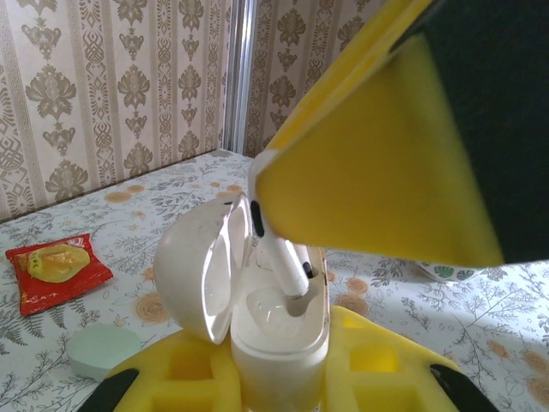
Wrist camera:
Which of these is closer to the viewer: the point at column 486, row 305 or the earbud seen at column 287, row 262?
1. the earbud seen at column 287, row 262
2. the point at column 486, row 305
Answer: 1
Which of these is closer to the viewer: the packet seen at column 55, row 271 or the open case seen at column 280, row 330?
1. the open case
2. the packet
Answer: 1
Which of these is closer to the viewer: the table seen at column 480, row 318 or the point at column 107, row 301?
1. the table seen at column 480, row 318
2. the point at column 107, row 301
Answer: 2
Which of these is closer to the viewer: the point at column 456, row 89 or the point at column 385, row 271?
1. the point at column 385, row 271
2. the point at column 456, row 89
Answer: 2
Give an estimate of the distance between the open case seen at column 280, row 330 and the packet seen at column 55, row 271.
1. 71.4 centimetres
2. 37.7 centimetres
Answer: 2
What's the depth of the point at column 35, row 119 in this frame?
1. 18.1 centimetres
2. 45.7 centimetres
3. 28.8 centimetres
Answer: 2
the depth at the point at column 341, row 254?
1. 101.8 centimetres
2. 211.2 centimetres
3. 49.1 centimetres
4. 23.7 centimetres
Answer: 3
